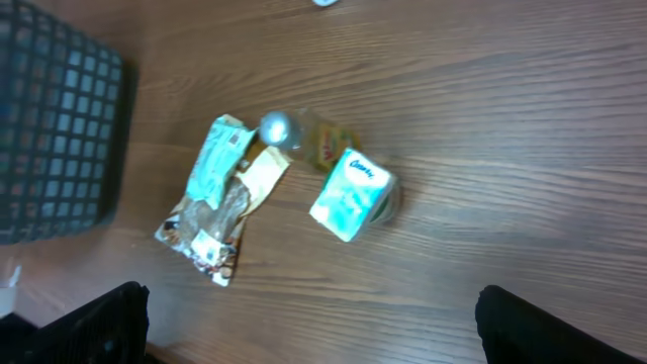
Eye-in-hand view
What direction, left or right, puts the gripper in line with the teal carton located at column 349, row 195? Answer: Right.
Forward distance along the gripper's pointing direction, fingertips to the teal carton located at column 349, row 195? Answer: Roughly 19.8 cm.
